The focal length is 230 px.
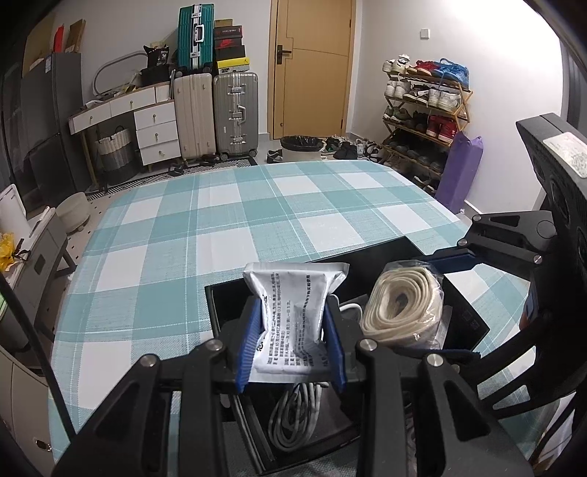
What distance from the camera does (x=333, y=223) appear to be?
0.334 meters

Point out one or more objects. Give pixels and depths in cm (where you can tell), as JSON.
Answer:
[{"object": "plaid tablecloth", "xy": [257, 220], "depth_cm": 33.0}, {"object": "shoe rack", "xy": [426, 110]}, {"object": "coiled white cable", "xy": [294, 415]}, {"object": "black box", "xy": [217, 305]}, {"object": "silver-white printed sachet", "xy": [294, 290], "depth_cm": 12.8}]

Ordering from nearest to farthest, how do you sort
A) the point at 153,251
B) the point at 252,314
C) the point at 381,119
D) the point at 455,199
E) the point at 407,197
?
the point at 252,314
the point at 153,251
the point at 407,197
the point at 455,199
the point at 381,119

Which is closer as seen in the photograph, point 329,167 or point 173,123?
point 329,167

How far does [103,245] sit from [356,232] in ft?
1.311

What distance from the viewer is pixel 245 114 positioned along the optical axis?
5.050 feet

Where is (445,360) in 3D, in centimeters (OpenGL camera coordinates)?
(5.7, -4.3, -6.0)

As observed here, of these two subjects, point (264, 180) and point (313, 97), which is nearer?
point (264, 180)

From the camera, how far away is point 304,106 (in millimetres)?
2050

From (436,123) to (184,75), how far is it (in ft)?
6.020

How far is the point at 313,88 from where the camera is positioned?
6.354ft

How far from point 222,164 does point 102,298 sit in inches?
66.93

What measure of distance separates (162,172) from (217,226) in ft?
5.583

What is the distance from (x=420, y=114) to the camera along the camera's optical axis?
125.3 cm

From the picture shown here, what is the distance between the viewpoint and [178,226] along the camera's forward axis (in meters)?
0.312

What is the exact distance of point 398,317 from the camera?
12.6cm

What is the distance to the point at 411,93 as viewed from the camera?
1.149 meters

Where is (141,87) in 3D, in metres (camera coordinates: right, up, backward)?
(-1.127, 1.177, -1.103)
